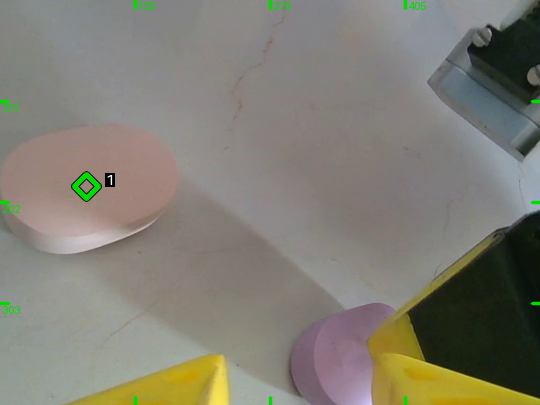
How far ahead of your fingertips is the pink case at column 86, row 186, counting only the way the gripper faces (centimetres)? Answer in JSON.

{"estimate_cm": 6.0}

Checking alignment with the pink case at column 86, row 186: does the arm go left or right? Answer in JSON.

{"estimate": "left"}

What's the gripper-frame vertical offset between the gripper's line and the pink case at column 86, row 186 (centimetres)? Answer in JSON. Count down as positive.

{"down_cm": -2.3}

